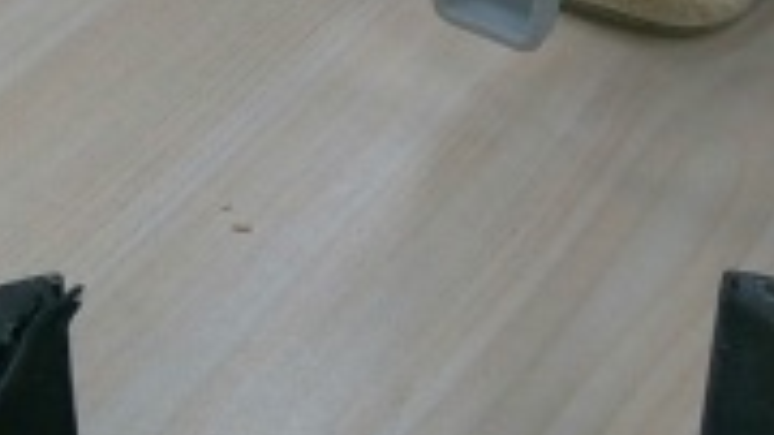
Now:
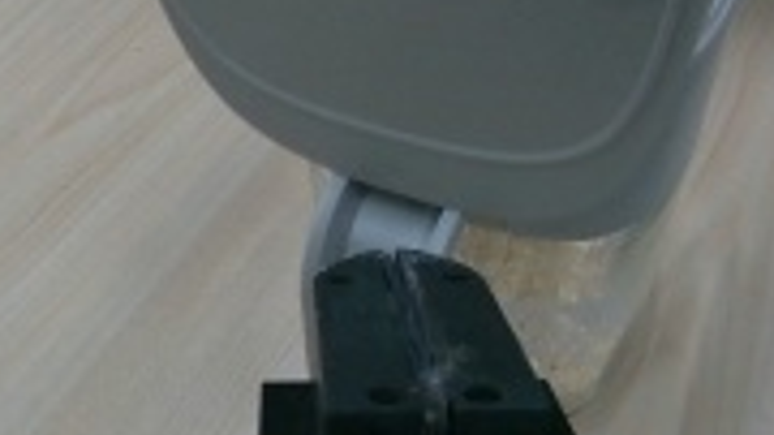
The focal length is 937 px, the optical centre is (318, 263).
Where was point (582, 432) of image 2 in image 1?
[727, 48]
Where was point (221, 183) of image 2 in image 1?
out of view
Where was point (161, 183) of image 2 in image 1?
out of view
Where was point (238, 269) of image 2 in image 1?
out of view
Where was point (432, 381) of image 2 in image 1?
on the gripper
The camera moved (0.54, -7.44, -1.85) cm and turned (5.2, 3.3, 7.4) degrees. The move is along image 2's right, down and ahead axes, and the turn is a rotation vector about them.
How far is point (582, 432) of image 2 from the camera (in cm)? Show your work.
In image 1: (727, 48)
Lens distortion: small
Corrected for the turn = (727, 48) rotated by (-5.2, -3.3, -7.4) degrees = (633, 94)
Parallax in y = 94 − 432 = -338 px
Pixels from centre = 94 − 263 = -169 px
Depth = (focal length × move down − pixels from centre × move ahead) ÷ parallax = (937 × (-7.44) − (-169) × (-1.85)) ÷ (-338) = (-6971.28 − 312.65) ÷ (-338) = -7283.93 ÷ (-338) = 21.6 cm
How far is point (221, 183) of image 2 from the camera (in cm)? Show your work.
In image 1: out of view, so can't triangulate
Depth by eye ≈ 28.0 cm
